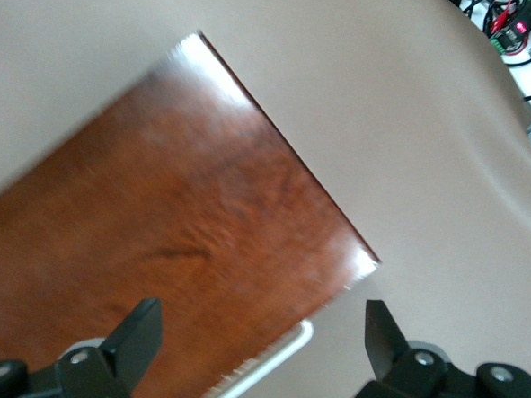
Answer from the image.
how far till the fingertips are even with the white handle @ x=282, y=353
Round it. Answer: About 19cm, forward only.
